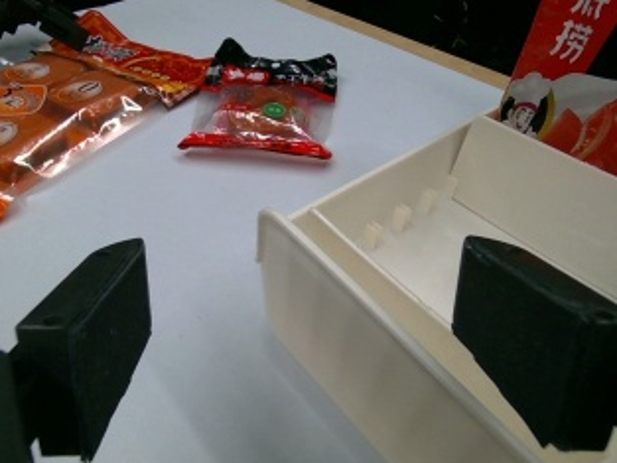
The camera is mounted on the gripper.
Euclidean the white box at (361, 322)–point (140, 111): 0.293 m
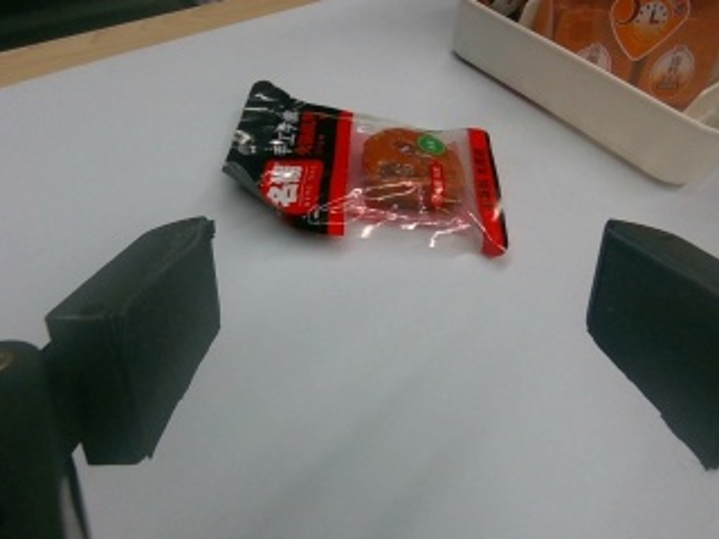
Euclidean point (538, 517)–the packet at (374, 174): 0.181 m
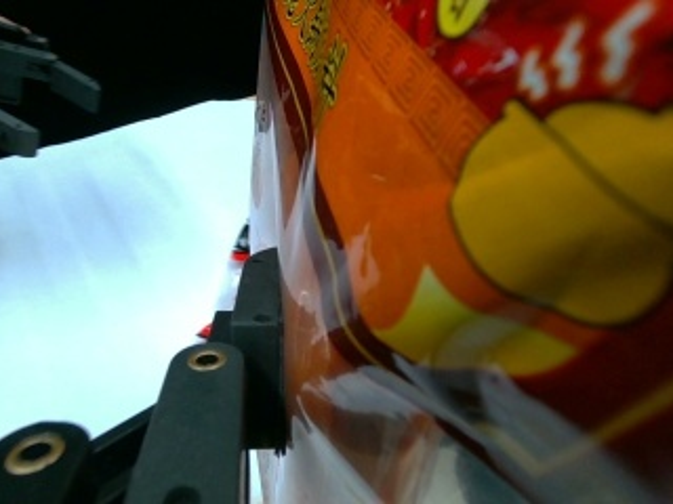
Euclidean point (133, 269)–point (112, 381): 0.112 m
